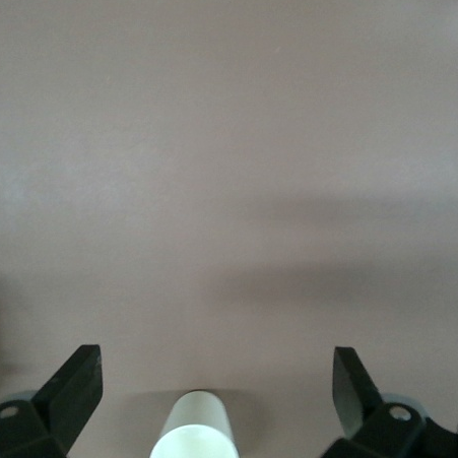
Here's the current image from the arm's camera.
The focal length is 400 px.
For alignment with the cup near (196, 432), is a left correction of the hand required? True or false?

True.

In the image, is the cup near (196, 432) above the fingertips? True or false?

False.

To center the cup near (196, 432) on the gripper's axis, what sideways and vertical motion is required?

Left 1.2 in and down 5.5 in.

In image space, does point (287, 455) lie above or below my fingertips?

Below.

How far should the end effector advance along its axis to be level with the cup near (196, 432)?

Approx. 6.5 in.

